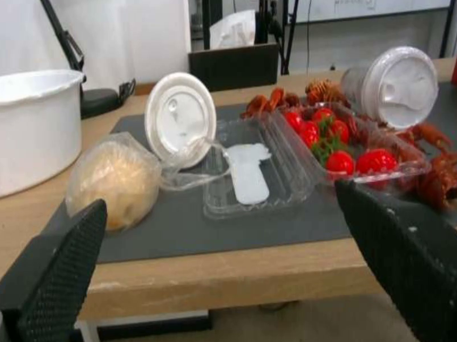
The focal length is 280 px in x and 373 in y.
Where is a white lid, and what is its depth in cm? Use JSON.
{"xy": [180, 110], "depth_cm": 33.8}
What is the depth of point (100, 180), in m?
0.254
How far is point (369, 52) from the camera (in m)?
2.718
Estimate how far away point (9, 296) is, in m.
0.068
